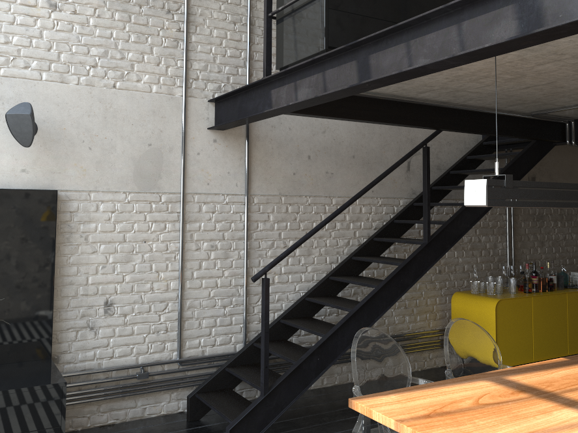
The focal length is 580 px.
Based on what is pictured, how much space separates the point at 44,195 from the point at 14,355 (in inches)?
42.8

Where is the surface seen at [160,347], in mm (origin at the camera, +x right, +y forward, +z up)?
(-998, 4565, -1012)

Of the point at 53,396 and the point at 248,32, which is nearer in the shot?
the point at 53,396

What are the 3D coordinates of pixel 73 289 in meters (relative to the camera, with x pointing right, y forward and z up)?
(-1.56, 4.22, -0.53)

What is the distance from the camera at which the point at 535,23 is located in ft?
7.00

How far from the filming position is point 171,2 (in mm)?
4539

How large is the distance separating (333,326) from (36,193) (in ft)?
7.89

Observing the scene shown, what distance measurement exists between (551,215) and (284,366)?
395 centimetres

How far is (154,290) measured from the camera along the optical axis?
14.9ft

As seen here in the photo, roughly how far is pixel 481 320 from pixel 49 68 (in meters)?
4.43

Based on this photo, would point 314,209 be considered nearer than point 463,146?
Yes

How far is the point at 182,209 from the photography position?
4598 millimetres

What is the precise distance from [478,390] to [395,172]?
3.13 meters

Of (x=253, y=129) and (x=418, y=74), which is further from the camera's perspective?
(x=253, y=129)

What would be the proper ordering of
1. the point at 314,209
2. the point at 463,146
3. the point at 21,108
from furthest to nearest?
the point at 463,146
the point at 314,209
the point at 21,108

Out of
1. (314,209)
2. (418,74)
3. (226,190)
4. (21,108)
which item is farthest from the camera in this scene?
(314,209)

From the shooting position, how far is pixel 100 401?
14.2 feet

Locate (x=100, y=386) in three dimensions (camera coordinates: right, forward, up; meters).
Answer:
(-1.39, 4.33, -1.24)

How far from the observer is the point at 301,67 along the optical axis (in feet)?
11.6

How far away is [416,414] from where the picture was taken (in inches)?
101

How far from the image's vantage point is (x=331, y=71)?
10.8ft

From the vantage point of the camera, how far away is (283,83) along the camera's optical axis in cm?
376

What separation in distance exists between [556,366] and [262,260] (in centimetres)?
243
